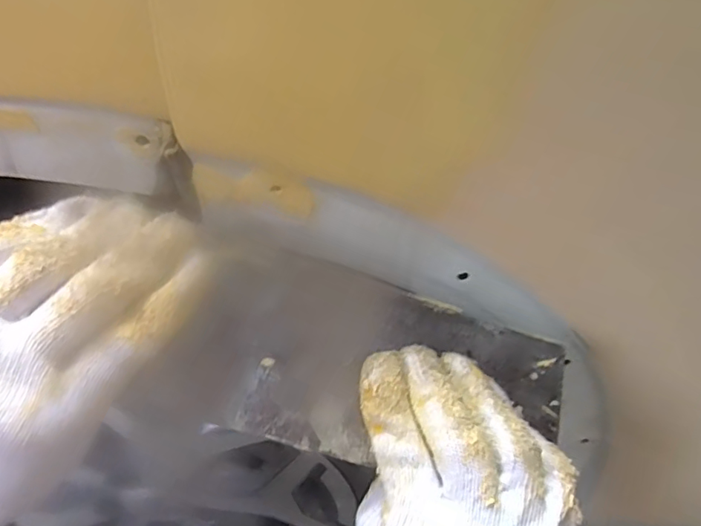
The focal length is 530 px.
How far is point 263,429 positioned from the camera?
0.239 meters

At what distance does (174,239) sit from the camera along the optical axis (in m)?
0.232

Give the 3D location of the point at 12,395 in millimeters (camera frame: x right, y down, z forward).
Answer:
(-126, 49, 188)

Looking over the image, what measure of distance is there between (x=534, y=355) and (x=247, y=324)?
0.156 m

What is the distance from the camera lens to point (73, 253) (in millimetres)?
209

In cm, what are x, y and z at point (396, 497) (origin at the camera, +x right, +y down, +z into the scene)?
(1.9, 10.0, 22.7)

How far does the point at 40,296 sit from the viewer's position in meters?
0.201

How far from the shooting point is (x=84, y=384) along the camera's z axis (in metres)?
0.202

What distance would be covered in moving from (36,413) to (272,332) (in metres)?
0.103

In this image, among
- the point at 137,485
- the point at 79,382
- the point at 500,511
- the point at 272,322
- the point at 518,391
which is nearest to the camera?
the point at 79,382

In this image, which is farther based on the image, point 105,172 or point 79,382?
point 105,172

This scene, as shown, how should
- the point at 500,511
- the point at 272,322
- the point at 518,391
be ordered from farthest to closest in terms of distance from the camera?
the point at 518,391 > the point at 272,322 > the point at 500,511

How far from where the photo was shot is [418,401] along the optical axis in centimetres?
24.4

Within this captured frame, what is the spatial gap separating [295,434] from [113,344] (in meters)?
0.091

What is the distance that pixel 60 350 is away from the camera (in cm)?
19.9

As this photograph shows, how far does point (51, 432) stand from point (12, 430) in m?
0.014

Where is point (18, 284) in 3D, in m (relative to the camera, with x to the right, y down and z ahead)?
(-0.129, 0.009, 0.196)

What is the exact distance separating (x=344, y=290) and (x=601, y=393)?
26.5cm

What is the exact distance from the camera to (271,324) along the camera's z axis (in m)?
0.251

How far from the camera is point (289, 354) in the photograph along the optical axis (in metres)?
0.252

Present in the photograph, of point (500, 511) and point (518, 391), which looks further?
point (518, 391)
